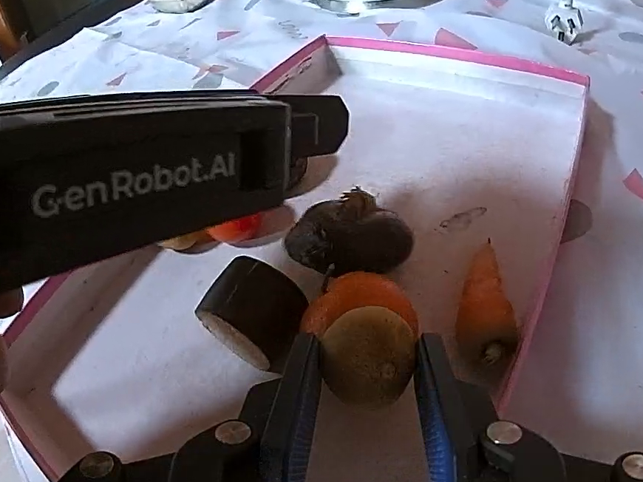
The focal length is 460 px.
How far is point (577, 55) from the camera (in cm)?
28.4
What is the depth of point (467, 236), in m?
0.200
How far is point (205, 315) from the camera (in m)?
0.150
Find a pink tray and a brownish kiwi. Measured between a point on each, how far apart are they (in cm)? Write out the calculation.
Pink tray: at (468, 143), depth ≈ 24.6 cm
Brownish kiwi: at (369, 347), depth ≈ 11.1 cm
Offset in the image plane ≈ 9.4 cm
Depth offset = 24.6 − 11.1 = 13.5 cm
Distance = √(offset in the image plane² + depth offset²) = √(9.4² + 13.5²) = 16.5 cm
